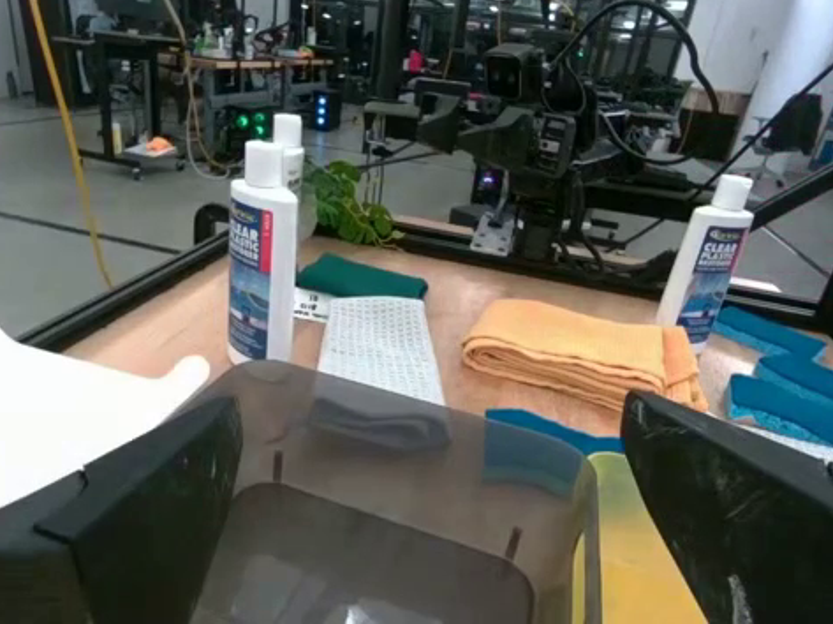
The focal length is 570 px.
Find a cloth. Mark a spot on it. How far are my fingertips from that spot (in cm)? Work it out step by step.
Where the fingertips would meet: pixel (429, 412), depth: about 11.0 cm
Cloth: pixel (541, 344), depth: about 49.9 cm
Ahead = object depth - fingertip depth = 49.9 - 11.0 = 38.9 cm
Right of the fingertips: about 13.4 cm
Down from the fingertips: about 0.9 cm
Straight-line distance = sqrt(ahead^2 + right^2 + down^2) = sqrt(38.9^2 + 13.4^2 + 0.9^2) = 41.2 cm
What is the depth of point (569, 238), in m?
0.752
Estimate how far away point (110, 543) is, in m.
0.064
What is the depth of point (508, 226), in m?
0.813
